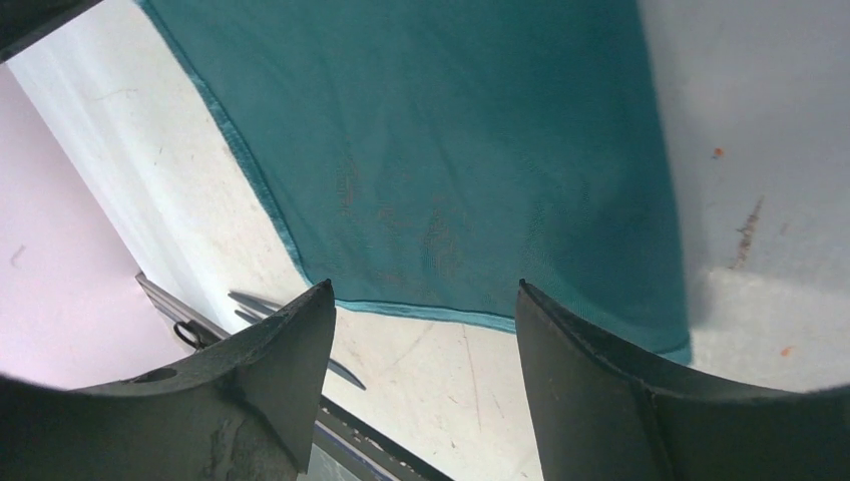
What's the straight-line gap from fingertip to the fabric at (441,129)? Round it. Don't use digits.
Six centimetres
